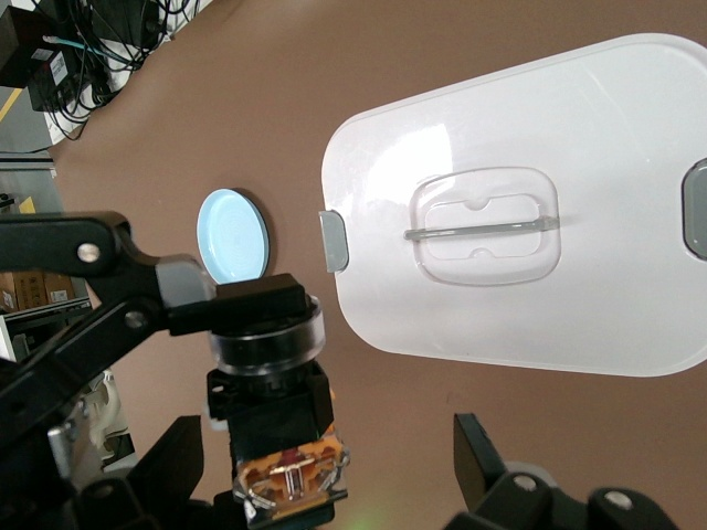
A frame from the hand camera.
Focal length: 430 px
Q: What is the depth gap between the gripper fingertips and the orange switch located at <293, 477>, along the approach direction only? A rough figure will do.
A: Approximately 9 cm
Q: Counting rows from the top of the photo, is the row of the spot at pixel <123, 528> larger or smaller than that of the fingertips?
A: Larger
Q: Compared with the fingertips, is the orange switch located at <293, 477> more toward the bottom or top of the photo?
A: Bottom
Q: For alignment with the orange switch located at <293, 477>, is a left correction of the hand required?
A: Yes
